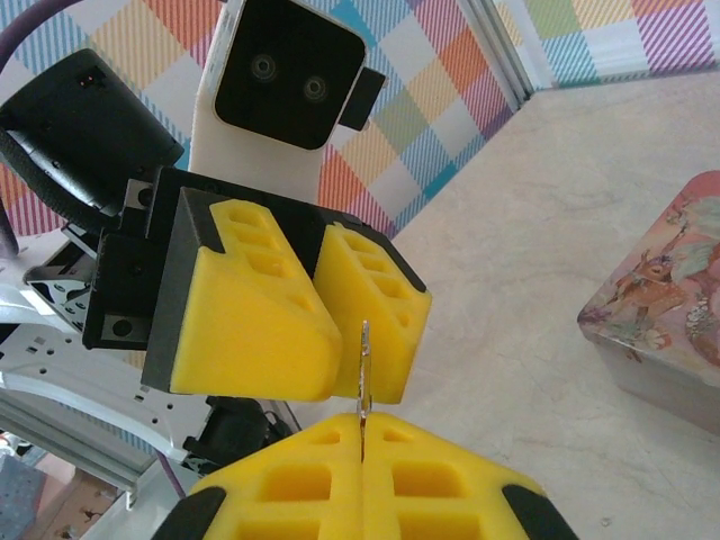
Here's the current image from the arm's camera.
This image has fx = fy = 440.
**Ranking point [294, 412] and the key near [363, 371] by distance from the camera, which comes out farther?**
point [294, 412]

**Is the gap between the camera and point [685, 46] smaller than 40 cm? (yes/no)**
no

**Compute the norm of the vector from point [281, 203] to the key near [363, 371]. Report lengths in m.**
0.079 m

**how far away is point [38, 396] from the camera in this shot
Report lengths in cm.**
63.8 cm

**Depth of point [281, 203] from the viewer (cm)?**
15.6 cm

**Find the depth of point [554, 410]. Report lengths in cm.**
39.4 cm

